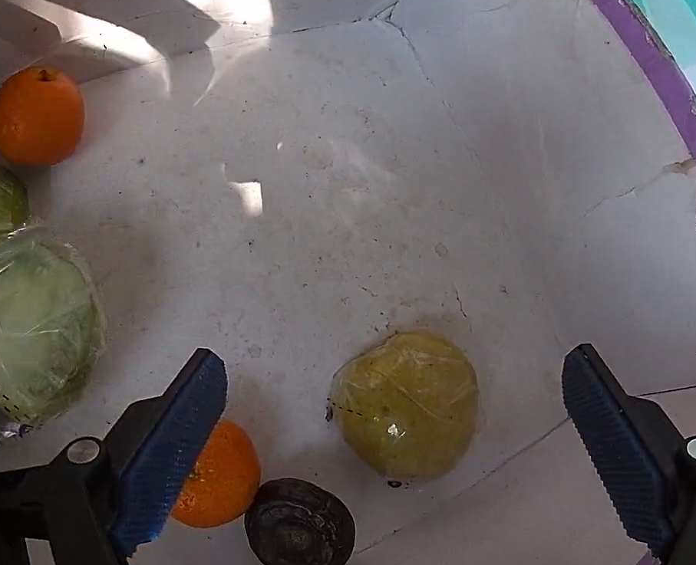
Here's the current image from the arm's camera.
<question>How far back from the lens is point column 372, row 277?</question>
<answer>~20.4 centimeters</answer>
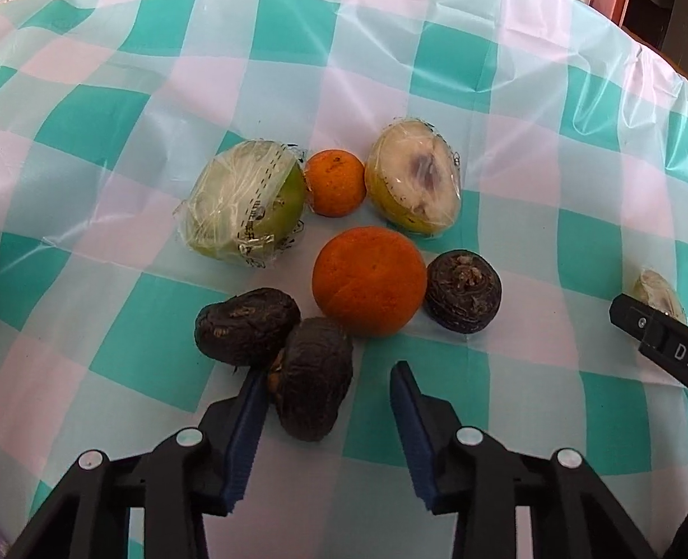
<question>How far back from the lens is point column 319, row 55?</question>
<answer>~18.8 centimeters</answer>
